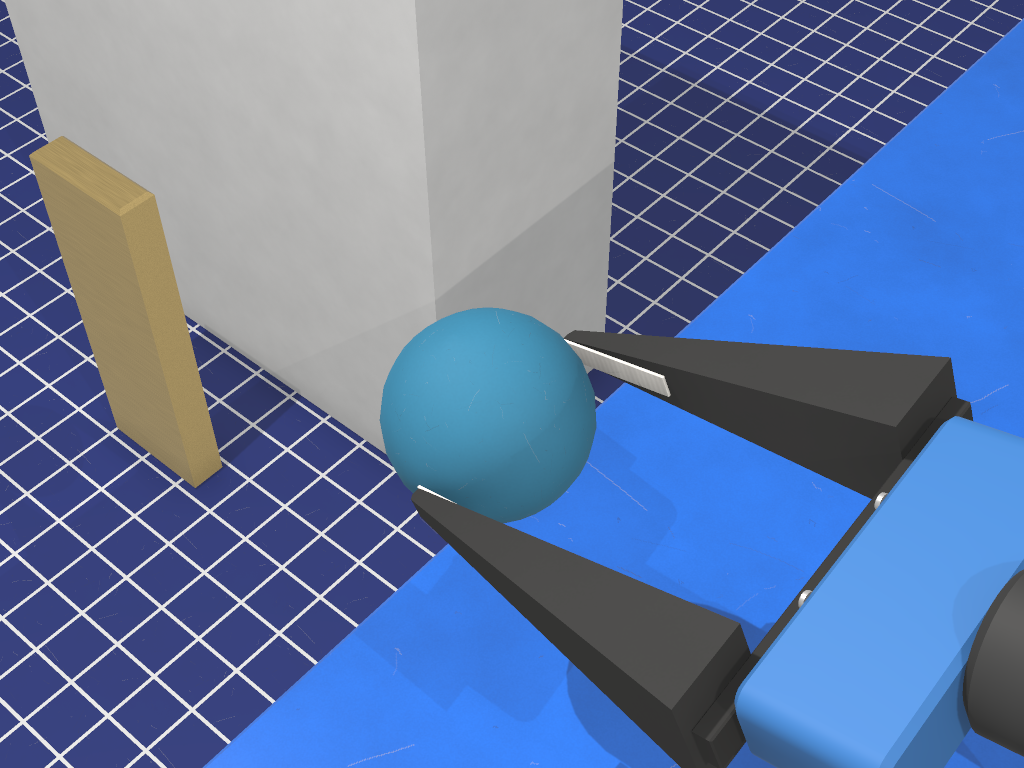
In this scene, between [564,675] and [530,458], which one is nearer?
[530,458]

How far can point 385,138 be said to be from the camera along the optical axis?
1.193m

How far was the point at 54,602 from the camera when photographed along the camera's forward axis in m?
1.421

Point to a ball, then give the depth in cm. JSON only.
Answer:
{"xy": [489, 413], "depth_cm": 40.6}

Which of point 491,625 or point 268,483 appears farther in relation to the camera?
point 268,483

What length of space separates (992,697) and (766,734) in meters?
0.050

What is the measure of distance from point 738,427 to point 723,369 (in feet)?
0.064

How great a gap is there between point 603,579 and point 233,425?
1262 millimetres

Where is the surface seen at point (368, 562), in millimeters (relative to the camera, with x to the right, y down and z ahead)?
(-146, 182, 1450)

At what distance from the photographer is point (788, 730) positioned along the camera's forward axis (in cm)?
31.6

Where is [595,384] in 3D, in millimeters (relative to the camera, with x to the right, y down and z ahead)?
(95, 1, 1615)

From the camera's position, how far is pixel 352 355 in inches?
57.55

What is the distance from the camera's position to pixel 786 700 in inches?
12.57

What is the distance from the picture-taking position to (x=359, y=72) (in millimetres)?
1163

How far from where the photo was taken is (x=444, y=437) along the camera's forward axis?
0.409 meters

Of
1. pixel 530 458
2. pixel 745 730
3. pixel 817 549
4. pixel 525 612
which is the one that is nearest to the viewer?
pixel 745 730

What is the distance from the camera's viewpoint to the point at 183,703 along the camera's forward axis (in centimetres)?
134.2

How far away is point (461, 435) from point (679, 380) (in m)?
0.066
